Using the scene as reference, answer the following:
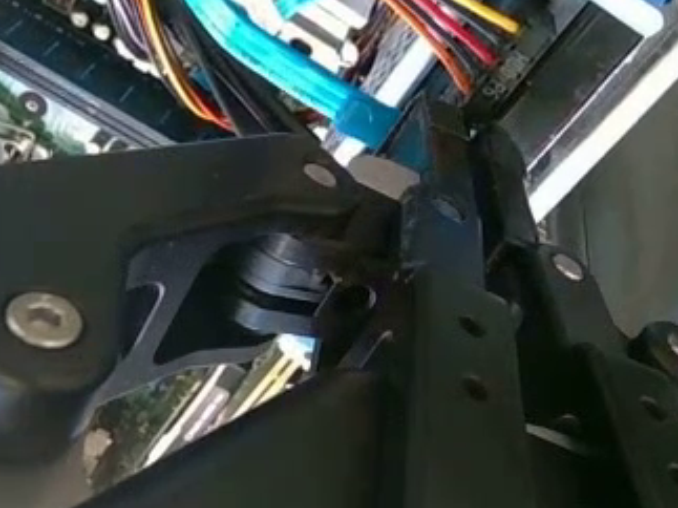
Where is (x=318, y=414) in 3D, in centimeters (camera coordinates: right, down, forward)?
(-0.2, 1.6, 8.4)

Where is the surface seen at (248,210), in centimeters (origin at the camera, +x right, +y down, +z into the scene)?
(-1.1, -0.5, 10.5)

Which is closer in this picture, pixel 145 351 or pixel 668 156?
pixel 145 351

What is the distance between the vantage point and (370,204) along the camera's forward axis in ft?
0.40

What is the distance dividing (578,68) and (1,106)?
0.28m

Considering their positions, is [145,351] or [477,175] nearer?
[145,351]

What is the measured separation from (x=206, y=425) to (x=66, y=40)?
6.36 inches

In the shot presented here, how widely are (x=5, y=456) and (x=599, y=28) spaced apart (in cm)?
12.3

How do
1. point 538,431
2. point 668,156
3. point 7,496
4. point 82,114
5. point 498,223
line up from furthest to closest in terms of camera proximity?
1. point 82,114
2. point 668,156
3. point 498,223
4. point 538,431
5. point 7,496

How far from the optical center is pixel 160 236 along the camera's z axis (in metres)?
0.09

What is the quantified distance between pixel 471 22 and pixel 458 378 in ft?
0.28

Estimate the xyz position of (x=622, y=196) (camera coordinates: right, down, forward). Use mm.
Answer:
(98, -20, 280)

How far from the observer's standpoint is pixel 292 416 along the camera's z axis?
0.08 metres

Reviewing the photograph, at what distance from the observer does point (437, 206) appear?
0.12m

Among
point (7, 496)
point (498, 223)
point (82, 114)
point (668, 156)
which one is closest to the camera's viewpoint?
point (7, 496)

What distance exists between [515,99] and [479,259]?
2.33 inches

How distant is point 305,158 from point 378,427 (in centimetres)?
4.8

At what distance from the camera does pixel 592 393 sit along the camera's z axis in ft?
0.32

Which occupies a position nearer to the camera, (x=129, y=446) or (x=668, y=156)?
(x=668, y=156)

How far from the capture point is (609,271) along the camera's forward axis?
26.3 cm

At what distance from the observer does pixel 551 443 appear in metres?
0.10

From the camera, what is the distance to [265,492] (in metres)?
0.07

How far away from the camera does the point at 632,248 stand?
0.840 ft
